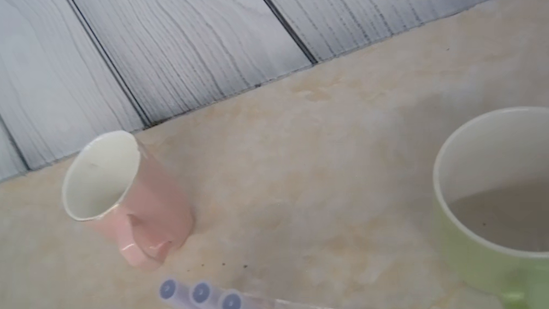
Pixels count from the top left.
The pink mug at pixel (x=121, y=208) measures 7.2 cm across.
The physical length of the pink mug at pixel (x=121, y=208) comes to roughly 11.8 cm.
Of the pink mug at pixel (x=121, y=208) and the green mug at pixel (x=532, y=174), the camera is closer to the green mug.
